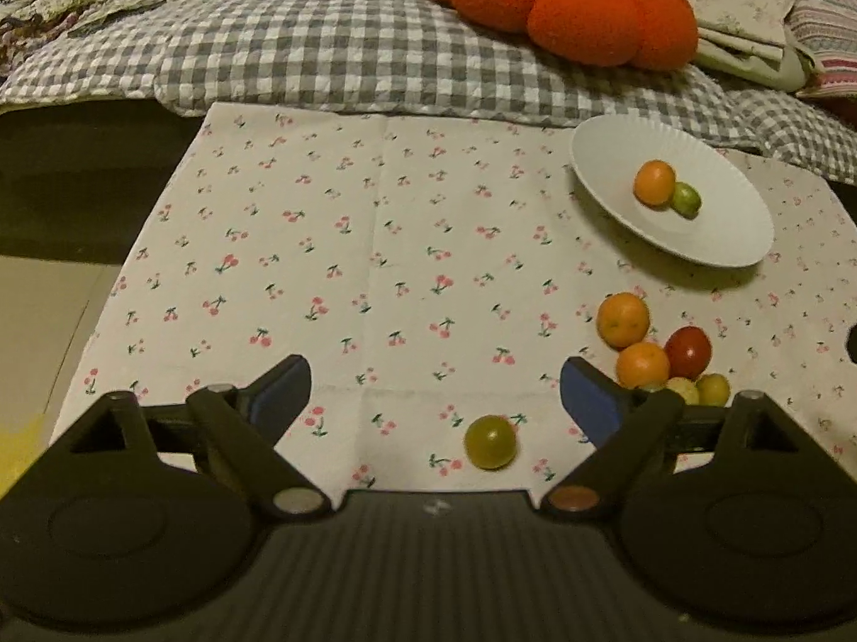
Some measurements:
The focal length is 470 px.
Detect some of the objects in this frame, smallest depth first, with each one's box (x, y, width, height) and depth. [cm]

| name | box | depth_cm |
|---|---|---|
| green round fruit | [464, 415, 53, 55] | 22.3 |
| green round fruit | [664, 377, 36, 28] | 25.3 |
| green round fruit | [696, 374, 35, 33] | 25.4 |
| orange fruit | [615, 341, 55, 48] | 26.2 |
| red tomato | [664, 326, 48, 54] | 26.6 |
| orange fruit | [596, 292, 54, 58] | 27.9 |
| white plate | [571, 114, 203, 154] | 37.3 |
| orange fruit | [633, 160, 43, 47] | 38.4 |
| green round fruit | [671, 182, 31, 37] | 38.6 |

